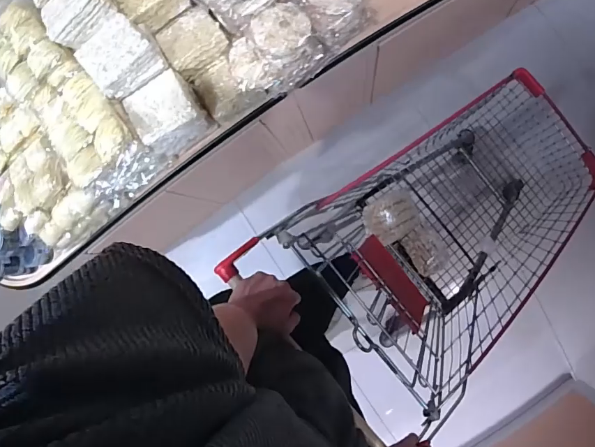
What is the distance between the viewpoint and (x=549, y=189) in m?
1.072

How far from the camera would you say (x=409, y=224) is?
1.072 m

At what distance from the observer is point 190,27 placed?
0.779 metres

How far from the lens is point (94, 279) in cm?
26.9

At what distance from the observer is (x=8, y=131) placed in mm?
770

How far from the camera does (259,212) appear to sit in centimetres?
164.1

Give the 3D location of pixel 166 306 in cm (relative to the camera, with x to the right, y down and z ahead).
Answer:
(-9.5, 6.0, 29.7)

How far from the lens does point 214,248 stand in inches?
60.71

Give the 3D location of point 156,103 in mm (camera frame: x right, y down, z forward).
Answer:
(-264, -225, 752)

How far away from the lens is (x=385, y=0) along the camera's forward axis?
0.880m

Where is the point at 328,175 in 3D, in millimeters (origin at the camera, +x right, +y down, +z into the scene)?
(127, -201, 1771)

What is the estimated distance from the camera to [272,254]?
1.582 m
